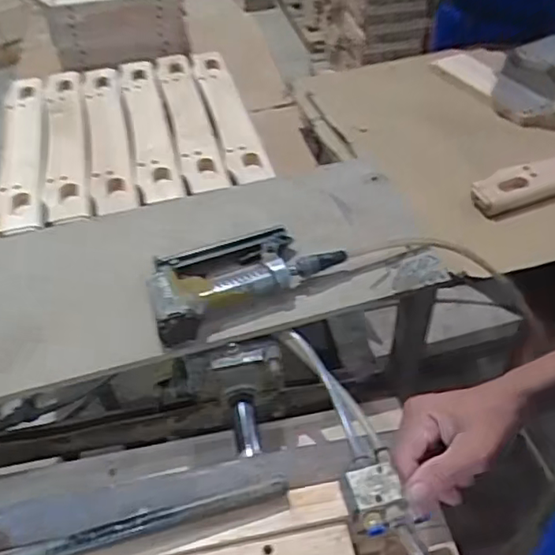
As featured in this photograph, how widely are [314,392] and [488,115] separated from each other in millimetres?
837

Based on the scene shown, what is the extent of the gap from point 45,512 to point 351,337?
0.468m

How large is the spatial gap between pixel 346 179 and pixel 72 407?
1.618 ft

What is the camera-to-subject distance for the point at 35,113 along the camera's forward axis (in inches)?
45.42

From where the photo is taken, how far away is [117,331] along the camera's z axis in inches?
26.84

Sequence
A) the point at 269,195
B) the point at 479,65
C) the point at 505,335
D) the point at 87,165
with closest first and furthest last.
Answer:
1. the point at 269,195
2. the point at 87,165
3. the point at 479,65
4. the point at 505,335

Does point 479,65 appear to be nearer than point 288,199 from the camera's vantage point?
No

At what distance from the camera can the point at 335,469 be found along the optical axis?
608mm

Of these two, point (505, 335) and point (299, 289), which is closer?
point (299, 289)

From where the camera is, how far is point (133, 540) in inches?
22.35

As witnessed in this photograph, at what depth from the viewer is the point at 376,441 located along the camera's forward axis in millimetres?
624

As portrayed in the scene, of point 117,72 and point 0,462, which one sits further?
point 117,72

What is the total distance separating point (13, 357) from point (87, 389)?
0.099 m

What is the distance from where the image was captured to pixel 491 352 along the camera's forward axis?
68.80 inches

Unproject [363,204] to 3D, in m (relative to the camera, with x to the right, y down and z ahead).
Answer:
(0.122, -0.104, 0.834)

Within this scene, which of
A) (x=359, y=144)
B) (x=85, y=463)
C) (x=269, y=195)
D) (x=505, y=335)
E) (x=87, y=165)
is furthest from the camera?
(x=505, y=335)

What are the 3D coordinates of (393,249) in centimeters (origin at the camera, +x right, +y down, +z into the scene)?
(15.0, -3.6, 75.6)

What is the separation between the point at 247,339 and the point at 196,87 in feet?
2.299

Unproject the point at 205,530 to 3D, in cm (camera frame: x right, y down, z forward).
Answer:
(-7.1, 24.7, 57.3)

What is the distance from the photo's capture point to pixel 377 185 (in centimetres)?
84.6

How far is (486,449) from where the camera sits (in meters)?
0.481

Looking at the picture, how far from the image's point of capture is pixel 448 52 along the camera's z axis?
4.576ft

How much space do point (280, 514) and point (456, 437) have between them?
20.3cm
